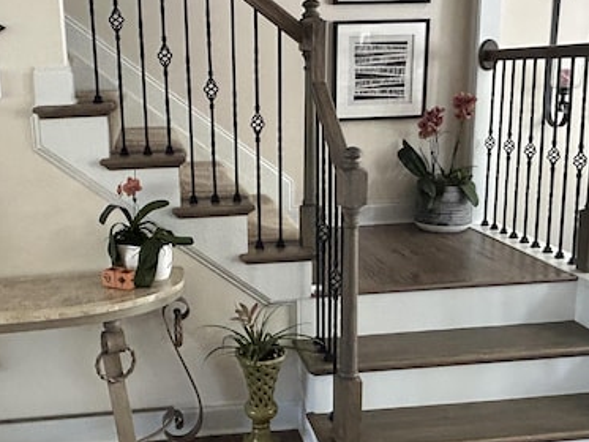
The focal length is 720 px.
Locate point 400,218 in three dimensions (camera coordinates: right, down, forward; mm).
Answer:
(634, -12, 4479)

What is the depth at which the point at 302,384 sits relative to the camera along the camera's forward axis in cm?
303

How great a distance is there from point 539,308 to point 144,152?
71.3 inches

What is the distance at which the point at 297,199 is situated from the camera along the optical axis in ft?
14.1

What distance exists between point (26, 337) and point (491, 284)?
6.38ft

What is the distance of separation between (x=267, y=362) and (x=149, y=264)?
2.00 feet

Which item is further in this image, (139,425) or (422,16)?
(422,16)

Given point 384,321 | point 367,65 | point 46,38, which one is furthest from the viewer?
point 367,65

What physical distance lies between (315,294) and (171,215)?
682 millimetres

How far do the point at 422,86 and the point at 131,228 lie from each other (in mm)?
2309

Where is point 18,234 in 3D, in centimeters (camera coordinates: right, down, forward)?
(-107, 5, 272)

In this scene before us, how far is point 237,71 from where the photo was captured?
13.3ft

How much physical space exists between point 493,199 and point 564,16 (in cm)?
112

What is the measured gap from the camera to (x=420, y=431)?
2.70 meters

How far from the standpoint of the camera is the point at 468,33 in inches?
169

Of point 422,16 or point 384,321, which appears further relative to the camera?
point 422,16

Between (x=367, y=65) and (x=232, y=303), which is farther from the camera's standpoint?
(x=367, y=65)

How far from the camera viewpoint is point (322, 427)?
2730 millimetres

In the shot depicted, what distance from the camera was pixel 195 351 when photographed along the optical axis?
2962mm

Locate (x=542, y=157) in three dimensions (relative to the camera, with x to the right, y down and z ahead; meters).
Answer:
(1.41, -0.36, 4.32)

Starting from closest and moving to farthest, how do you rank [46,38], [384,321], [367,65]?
[46,38] < [384,321] < [367,65]

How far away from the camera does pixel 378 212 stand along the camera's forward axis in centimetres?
445

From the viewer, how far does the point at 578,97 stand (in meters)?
4.52
